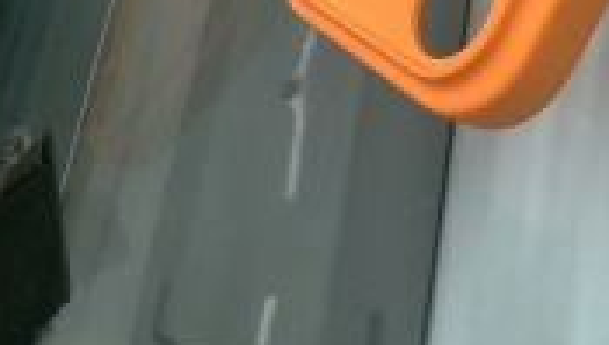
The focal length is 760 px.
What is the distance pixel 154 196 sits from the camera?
1.112ft

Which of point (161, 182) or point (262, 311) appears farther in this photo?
point (161, 182)

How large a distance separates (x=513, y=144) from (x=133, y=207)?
0.200m

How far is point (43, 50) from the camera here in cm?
31.0

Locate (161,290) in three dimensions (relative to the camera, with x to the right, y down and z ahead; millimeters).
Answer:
(-56, 47, 313)

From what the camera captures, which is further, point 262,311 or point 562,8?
point 262,311

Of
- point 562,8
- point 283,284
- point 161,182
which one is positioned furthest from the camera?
point 161,182

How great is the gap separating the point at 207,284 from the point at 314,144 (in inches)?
2.83

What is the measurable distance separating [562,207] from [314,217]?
9.1 cm

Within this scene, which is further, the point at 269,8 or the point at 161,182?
the point at 161,182

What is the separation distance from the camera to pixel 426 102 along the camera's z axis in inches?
4.45

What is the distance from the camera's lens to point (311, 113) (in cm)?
26.0

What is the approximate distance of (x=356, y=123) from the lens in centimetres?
23.9

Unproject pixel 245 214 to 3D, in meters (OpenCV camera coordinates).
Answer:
(-0.021, 0.015, 0.278)

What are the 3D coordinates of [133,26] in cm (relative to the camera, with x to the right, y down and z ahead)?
(-7.4, -6.4, 33.2)

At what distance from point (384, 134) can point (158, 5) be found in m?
0.158

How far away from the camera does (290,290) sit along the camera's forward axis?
245mm

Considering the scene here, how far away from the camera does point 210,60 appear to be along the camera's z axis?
0.331 metres

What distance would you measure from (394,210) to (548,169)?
47 mm

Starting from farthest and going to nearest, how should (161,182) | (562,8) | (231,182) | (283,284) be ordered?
(161,182) > (231,182) > (283,284) > (562,8)

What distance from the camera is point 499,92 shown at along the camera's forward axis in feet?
0.338

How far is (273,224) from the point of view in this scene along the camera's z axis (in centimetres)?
26.2
